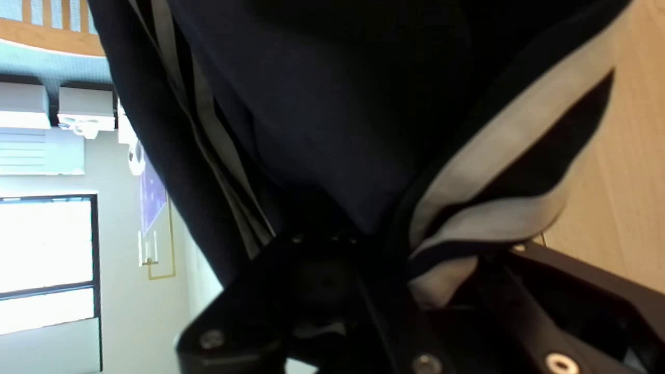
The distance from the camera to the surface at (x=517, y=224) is 9.9 centimeters.
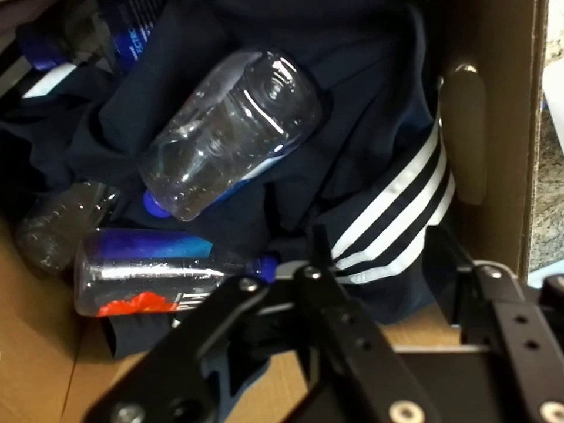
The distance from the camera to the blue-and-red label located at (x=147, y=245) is 37.1 centimeters.
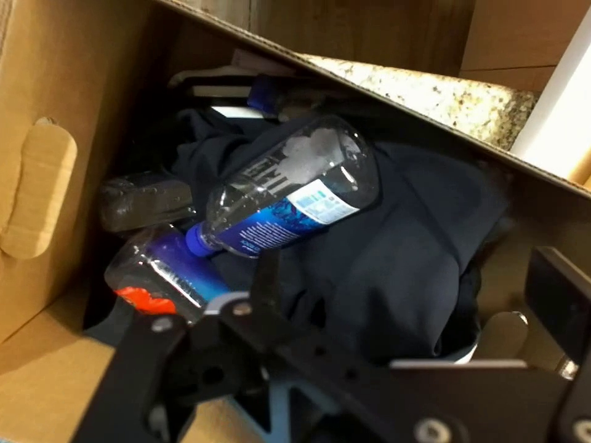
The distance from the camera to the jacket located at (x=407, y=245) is 32.7 centimeters.
